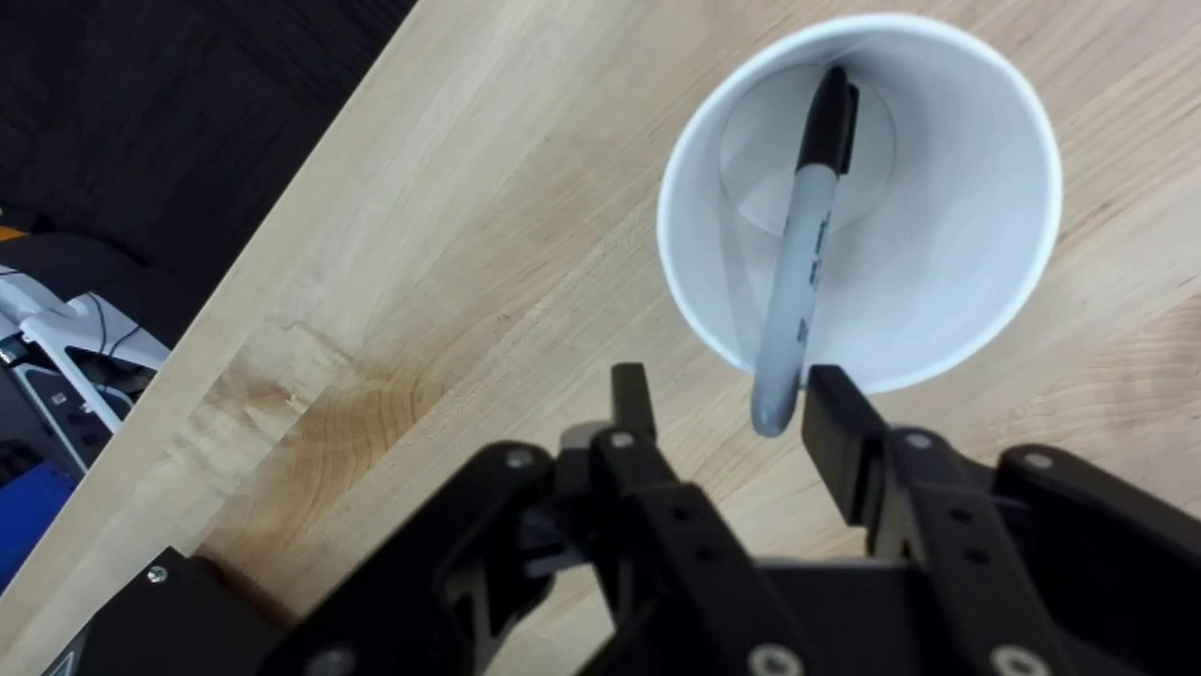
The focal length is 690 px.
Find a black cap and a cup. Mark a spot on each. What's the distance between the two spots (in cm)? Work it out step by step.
Black cap: pixel (828, 142), depth ≈ 20.3 cm
Cup: pixel (944, 223), depth ≈ 19.9 cm
Difference in the image plane ≈ 4.1 cm
Depth difference = 20.3 - 19.9 = 0.4 cm
Distance = √(difference in the image plane² + depth difference²) = √(4.1² + 0.4²) = 4.1 cm
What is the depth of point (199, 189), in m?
1.264
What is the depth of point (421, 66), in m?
0.266
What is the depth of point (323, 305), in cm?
31.7
